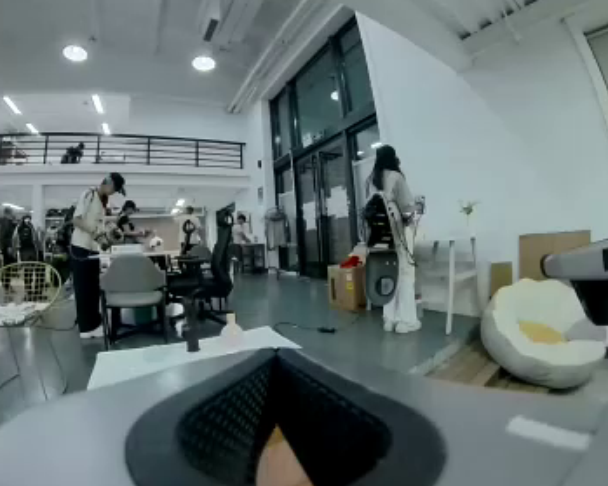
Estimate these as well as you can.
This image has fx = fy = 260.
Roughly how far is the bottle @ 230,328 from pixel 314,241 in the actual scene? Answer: 433 cm
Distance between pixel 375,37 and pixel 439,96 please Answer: 143 cm
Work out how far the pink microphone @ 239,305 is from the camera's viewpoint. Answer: Not in this picture
